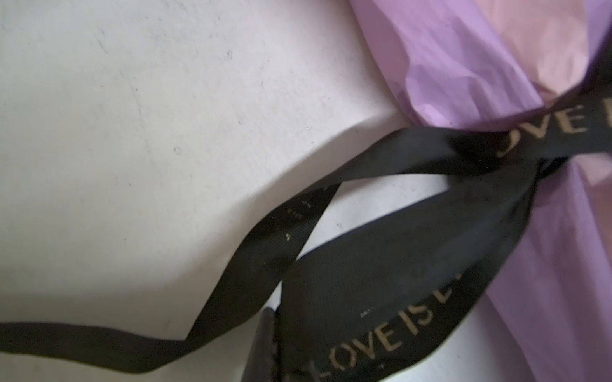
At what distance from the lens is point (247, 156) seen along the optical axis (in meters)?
0.12

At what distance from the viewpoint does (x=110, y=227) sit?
0.329 feet

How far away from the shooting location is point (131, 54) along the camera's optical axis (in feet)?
0.36

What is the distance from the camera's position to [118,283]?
9.9 centimetres

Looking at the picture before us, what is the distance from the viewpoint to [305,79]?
0.13 metres

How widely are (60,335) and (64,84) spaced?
9.6 cm

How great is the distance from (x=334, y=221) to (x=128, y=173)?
0.09m

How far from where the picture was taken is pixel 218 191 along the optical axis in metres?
0.11

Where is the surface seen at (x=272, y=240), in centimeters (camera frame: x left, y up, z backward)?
(1.5, -2.0, -11.3)

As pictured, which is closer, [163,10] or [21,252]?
[21,252]

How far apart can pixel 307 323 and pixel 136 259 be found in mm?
75

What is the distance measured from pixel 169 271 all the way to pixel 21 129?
0.272 feet

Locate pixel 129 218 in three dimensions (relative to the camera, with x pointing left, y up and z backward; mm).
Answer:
(74, -11, -103)

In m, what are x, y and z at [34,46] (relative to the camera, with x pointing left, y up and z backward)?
(0.121, 0.060, -0.101)

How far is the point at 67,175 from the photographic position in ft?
0.32

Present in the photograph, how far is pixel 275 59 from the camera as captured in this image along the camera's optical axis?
128 mm

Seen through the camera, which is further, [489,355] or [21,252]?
[489,355]

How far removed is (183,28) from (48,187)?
3.52 inches

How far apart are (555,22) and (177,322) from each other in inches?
6.80

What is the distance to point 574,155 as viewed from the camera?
91 millimetres
